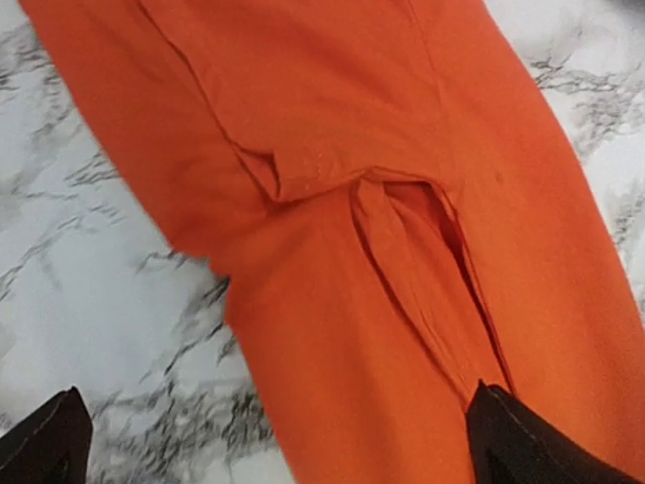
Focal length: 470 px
What about the orange cloth at (303, 90), within 8 cm of the jaw tips? (yes/no)

No

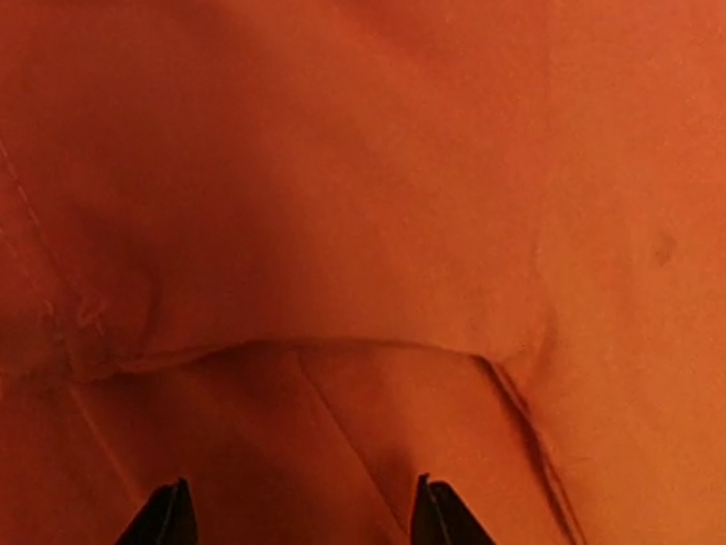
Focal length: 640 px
What about the orange cloth at (282, 109), within 3 cm of the jaw tips? (yes/no)

No

